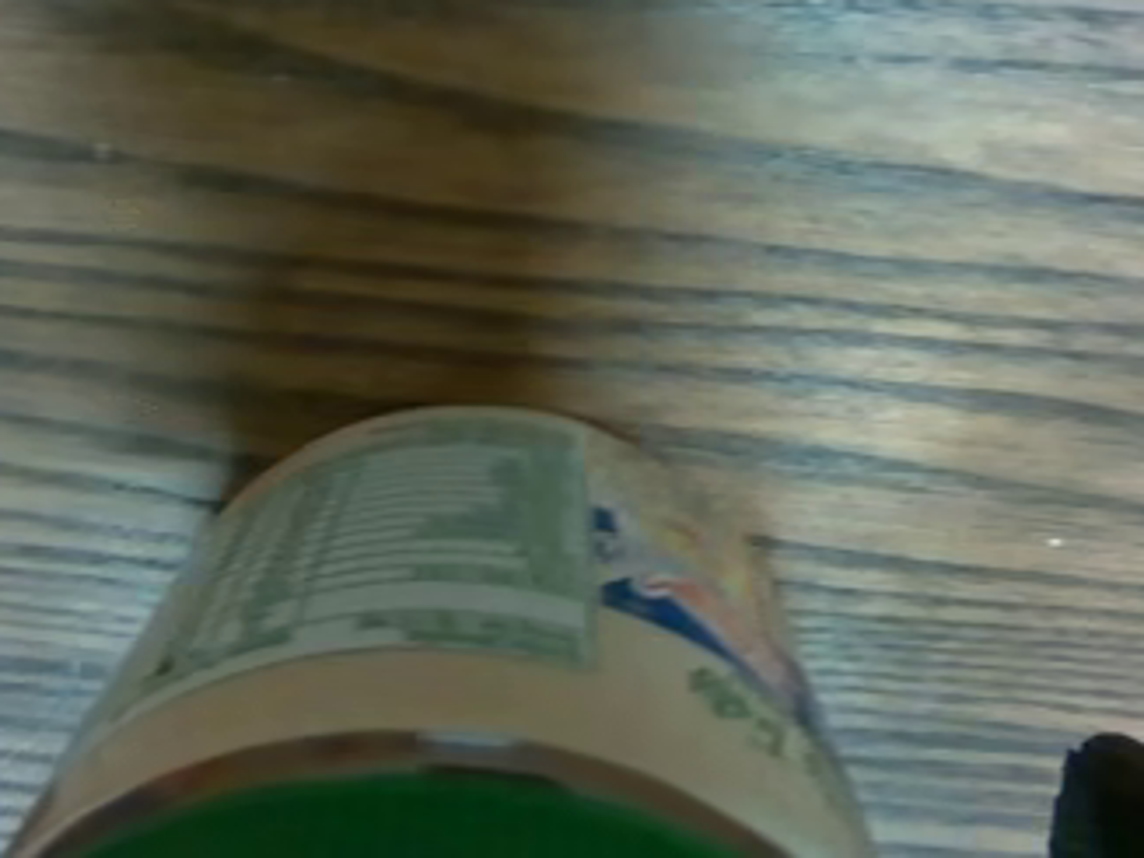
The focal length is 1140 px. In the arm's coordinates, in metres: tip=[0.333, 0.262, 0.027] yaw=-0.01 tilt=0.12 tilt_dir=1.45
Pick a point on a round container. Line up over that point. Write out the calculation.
Round container: at (446, 779)
Where the gripper would land: (515, 595)
Gap right in the picture ≈ -0.003 m
Gap up in the picture ≈ 0.021 m (as if seen from straight overhead; perspective puts the point's pixel below the landing spot)
Picture right, in the arm's axes = (cos(yaw), sin(yaw)) = (cos(-0.01), sin(-0.01)) = (1.000, -0.010)
Picture up, in the arm's axes = (-sin(yaw), cos(yaw)) = (0.010, 1.000)
Move = gap right × picture right + gap up × picture up = -0.003 × (1.000, -0.010) + 0.021 × (0.010, 1.000) = (-0.003, 0.021) m
New position = tip + move = (0.333, 0.262) + (-0.003, 0.021) = (0.330, 0.283) m
Distance to move = √((-0.003)² + 0.021²) = 0.021 m
Lined up before the move (within 0.02 m)? 0.021 ≥ 0.02, so no
